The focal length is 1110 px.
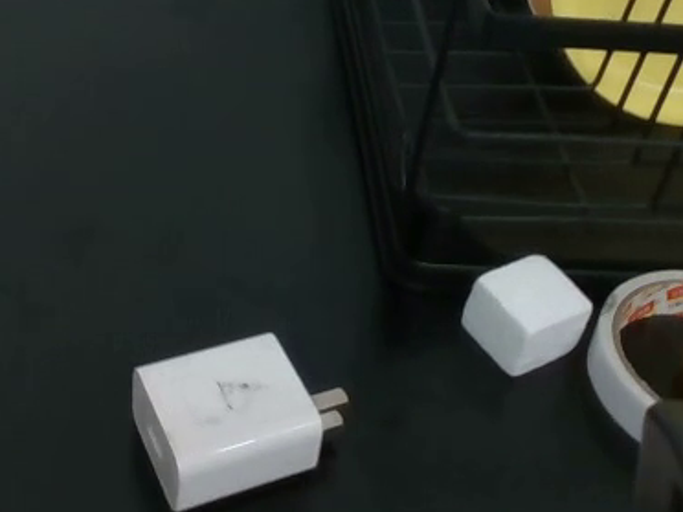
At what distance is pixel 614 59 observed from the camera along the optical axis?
0.568 meters

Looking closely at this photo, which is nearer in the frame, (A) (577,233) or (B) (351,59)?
(A) (577,233)

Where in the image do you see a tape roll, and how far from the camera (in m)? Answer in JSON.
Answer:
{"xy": [630, 340], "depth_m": 0.474}

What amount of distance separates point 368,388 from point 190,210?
0.128 metres

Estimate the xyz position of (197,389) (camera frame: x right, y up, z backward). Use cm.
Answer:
(-5.1, -4.8, -39.4)

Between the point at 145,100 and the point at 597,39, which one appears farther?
the point at 145,100

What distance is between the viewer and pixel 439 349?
46.4cm

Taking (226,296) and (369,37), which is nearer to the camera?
(226,296)

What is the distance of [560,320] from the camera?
44.9cm

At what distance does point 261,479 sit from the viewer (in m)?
0.394

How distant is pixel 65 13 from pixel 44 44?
0.037m

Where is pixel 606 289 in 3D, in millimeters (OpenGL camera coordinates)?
(117, -14, -497)

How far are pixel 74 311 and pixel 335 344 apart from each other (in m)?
0.108

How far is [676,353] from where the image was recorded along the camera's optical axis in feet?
1.552

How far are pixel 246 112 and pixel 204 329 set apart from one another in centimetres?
16.3

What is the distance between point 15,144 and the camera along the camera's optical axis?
0.530 meters

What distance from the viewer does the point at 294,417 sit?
0.394 meters

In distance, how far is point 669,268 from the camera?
0.504 metres
